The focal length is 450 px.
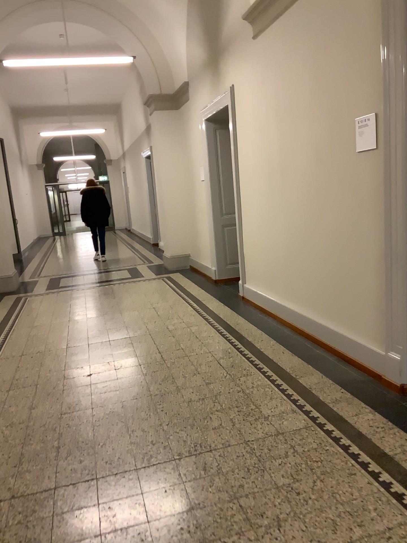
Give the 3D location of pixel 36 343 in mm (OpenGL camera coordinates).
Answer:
(-1665, -780, -4512)

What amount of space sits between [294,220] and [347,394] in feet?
5.52

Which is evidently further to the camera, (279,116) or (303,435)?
(279,116)

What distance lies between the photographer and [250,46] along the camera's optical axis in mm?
4527

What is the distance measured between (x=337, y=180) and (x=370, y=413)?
5.32ft

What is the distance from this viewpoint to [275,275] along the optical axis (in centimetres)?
458

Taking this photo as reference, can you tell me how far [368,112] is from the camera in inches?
111

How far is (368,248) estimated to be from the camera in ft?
9.86

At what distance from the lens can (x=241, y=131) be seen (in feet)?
16.2

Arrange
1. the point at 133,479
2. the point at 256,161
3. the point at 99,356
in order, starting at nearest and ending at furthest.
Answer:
the point at 133,479, the point at 99,356, the point at 256,161

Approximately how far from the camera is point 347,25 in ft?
9.77

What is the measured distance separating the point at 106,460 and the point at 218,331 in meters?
2.14

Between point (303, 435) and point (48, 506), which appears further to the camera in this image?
point (303, 435)

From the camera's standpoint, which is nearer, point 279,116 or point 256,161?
point 279,116

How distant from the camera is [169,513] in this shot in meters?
1.96

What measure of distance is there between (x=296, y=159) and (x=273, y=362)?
1714mm

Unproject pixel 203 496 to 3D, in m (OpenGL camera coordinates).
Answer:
(0.00, -1.05, -2.05)

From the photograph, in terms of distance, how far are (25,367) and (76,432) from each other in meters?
1.43

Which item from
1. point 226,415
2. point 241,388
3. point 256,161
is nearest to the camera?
point 226,415

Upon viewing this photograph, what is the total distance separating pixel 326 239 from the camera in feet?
11.6

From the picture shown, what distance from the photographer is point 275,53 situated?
13.1 ft

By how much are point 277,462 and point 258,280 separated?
2852 mm

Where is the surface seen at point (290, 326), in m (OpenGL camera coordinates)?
(0.84, -0.58, -4.29)
